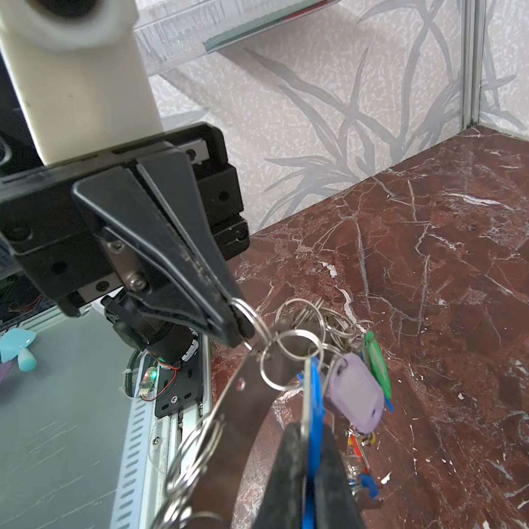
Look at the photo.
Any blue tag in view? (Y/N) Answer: Y
